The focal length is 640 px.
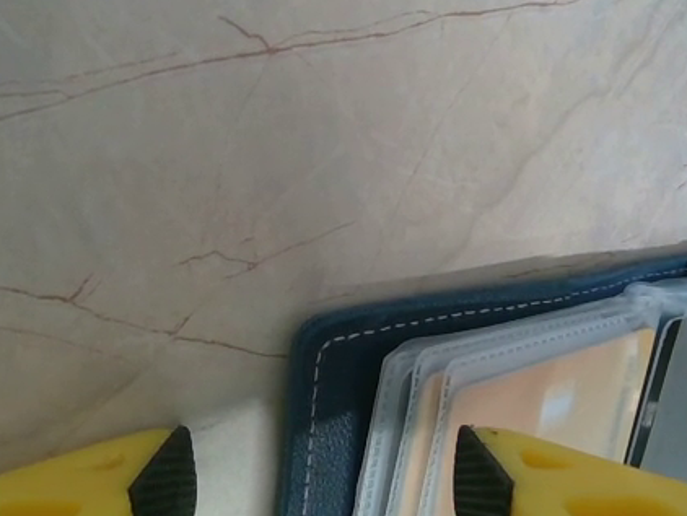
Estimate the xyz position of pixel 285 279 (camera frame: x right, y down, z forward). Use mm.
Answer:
(-8, 3, 93)

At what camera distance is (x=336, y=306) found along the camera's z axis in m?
0.100

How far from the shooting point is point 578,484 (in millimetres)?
73

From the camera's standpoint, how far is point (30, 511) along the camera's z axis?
0.227 feet

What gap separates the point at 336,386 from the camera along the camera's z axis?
9.7cm

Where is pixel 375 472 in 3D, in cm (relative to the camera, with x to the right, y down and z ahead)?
(0.5, 3.4, 10.3)

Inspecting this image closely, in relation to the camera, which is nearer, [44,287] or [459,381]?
[44,287]

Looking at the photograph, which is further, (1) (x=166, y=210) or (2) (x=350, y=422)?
(2) (x=350, y=422)

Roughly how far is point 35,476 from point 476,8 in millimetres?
87

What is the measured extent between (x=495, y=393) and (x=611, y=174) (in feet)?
0.168

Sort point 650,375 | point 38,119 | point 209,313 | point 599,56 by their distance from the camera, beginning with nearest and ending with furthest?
point 38,119
point 209,313
point 599,56
point 650,375

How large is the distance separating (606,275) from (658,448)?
4.9 cm

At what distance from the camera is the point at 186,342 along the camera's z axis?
0.289 feet

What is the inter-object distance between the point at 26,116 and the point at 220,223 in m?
0.027

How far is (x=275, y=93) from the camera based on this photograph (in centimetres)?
8.2

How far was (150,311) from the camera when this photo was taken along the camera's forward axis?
0.083 m

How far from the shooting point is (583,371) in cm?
12.2

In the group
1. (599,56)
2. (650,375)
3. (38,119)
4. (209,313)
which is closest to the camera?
(38,119)

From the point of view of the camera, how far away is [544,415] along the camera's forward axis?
12.0cm

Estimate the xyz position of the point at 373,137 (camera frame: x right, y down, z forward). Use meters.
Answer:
(0.004, -0.018, 0.093)

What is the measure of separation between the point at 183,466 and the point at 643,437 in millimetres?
107

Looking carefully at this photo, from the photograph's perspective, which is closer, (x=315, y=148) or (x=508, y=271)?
(x=315, y=148)

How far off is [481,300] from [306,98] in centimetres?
5.0
